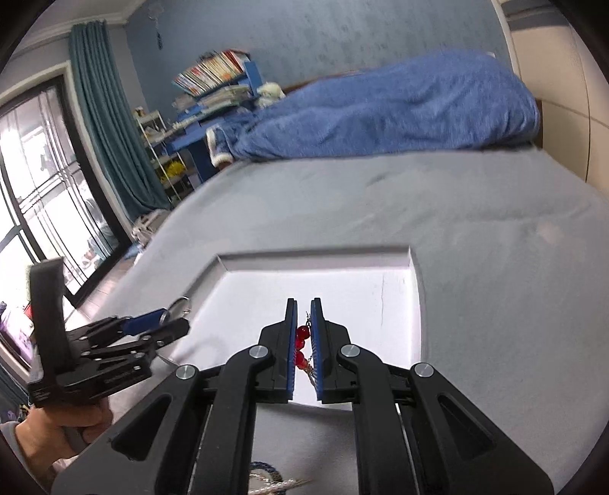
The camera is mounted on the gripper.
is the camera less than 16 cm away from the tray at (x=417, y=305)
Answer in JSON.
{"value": false}
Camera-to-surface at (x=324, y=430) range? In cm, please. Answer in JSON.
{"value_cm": 15.3}
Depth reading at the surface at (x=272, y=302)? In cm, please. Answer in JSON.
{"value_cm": 29.3}
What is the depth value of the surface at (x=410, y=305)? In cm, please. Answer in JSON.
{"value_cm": 22.6}
